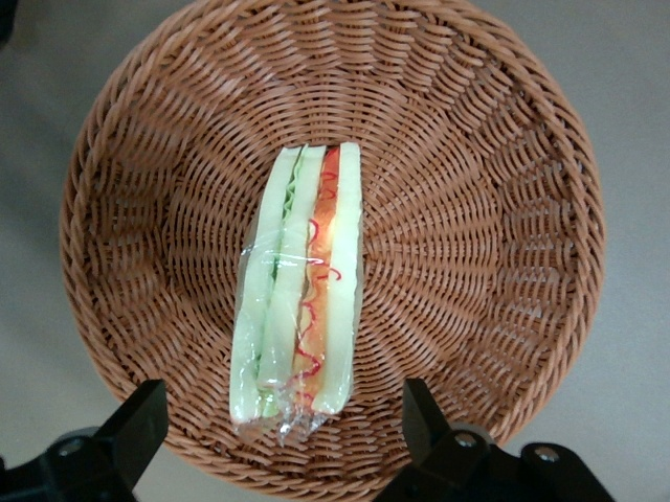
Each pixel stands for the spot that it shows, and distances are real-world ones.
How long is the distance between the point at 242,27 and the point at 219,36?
0.041 feet

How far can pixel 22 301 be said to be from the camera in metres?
0.28

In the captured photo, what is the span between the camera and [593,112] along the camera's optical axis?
26.0cm

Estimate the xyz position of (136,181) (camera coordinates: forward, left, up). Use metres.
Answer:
(0.238, 0.118, 0.044)

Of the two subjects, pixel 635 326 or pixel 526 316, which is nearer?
pixel 526 316

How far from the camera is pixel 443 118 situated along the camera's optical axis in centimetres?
24.5

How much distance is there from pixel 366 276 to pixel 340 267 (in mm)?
73

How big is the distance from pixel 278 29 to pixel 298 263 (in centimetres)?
12.7

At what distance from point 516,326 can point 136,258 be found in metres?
0.24

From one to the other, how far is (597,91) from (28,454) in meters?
0.47

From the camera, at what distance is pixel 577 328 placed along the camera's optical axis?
22.4 cm

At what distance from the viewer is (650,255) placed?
27.6 centimetres

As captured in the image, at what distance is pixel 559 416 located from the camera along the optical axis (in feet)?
0.97

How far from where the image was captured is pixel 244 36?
0.21 metres

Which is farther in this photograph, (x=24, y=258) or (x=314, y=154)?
(x=24, y=258)

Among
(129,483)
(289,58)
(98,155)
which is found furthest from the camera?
(289,58)

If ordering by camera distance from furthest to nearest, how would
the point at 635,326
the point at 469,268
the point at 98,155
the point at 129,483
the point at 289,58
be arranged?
1. the point at 635,326
2. the point at 469,268
3. the point at 289,58
4. the point at 98,155
5. the point at 129,483

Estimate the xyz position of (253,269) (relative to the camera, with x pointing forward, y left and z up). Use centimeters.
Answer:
(18.6, 3.8, -0.6)

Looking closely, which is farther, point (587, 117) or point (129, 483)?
point (587, 117)

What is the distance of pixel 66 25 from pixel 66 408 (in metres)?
0.26

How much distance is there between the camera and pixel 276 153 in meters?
0.25

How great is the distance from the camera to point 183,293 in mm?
266

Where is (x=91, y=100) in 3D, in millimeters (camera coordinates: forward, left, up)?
(259, 158, 100)
